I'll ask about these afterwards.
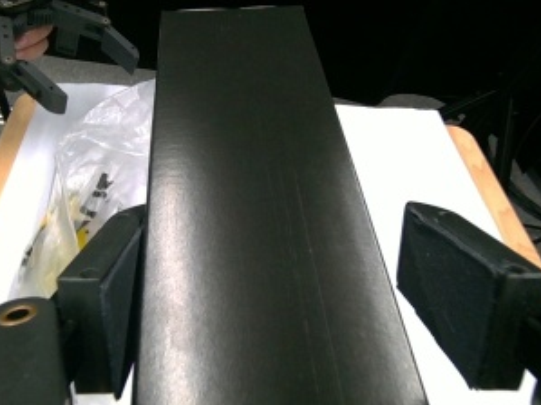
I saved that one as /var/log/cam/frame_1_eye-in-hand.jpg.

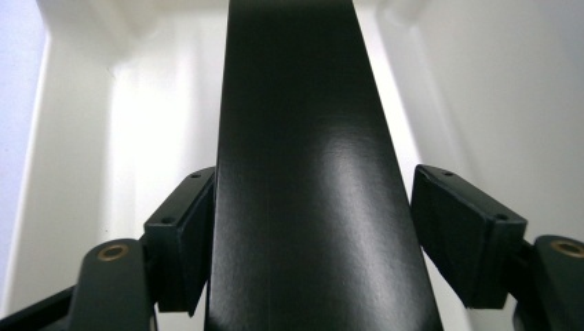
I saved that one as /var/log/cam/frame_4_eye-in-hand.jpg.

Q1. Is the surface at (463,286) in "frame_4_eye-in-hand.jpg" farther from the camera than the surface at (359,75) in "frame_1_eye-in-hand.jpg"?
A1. No

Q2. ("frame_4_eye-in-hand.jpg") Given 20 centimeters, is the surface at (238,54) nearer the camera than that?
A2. Yes

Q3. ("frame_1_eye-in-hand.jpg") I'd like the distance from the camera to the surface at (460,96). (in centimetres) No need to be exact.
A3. 152

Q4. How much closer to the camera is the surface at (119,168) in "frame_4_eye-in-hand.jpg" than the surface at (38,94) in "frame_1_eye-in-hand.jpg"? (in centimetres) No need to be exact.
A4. 14

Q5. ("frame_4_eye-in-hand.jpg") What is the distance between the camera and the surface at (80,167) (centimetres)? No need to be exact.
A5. 13

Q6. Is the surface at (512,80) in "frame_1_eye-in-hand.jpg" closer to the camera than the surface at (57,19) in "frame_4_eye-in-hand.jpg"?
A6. No

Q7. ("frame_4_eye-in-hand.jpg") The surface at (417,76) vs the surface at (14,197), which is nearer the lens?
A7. surface at (14,197)

